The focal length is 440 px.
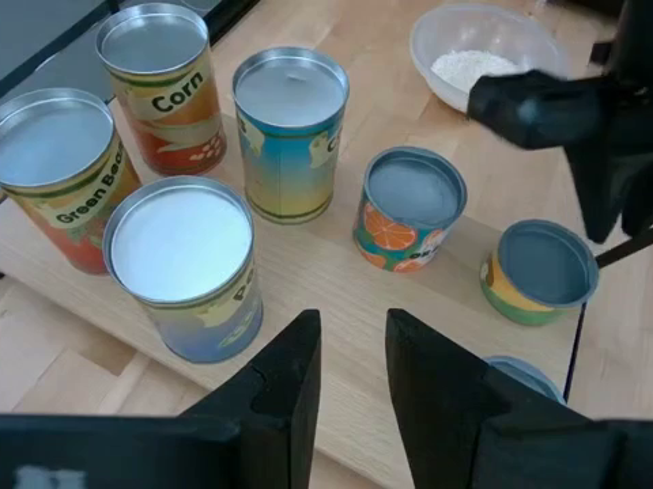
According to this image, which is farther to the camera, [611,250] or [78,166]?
[611,250]

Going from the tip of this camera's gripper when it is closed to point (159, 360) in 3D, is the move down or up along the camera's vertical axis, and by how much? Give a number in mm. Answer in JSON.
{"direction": "down", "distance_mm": 52}

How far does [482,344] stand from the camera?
29.9 centimetres

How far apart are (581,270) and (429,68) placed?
0.814 ft

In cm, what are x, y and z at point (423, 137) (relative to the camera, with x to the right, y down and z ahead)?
(9.8, -10.8, 45.1)

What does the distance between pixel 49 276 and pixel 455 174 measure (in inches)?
11.02

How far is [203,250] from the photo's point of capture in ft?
0.652

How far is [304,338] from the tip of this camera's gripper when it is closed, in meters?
0.025

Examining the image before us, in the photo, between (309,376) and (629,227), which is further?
(629,227)

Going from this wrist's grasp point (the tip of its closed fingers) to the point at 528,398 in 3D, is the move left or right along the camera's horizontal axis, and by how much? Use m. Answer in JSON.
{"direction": "right", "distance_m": 0.023}

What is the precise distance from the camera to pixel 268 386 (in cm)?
6.6

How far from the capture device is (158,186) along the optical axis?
0.211 m

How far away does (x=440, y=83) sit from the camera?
433 mm

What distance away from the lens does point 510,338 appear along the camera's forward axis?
0.992 feet

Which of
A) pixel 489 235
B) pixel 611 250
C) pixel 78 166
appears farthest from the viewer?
pixel 489 235

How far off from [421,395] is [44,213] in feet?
0.736

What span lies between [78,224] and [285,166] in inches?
4.78

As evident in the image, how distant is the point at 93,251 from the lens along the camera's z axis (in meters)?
0.264

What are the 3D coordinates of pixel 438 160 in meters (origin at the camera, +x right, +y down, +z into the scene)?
(0.074, -0.055, 0.295)

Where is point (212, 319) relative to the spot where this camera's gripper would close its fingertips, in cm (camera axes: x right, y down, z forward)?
(-6.1, 1.6, 10.0)

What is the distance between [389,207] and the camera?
0.919ft

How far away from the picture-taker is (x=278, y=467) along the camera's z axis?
0.164 ft

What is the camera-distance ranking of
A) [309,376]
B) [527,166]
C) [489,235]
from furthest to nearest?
[527,166], [489,235], [309,376]

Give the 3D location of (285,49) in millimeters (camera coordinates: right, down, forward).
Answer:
(-25, -118, 266)

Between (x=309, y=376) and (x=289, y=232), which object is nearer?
(x=309, y=376)

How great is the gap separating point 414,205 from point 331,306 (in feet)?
0.288
